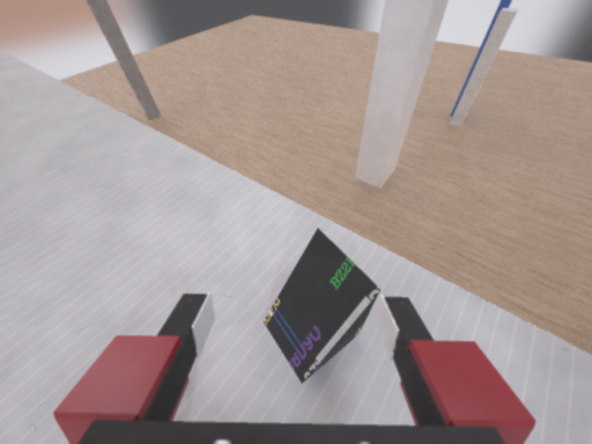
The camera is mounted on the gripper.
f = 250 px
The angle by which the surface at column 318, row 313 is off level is 56 degrees.
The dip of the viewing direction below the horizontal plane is 50 degrees.
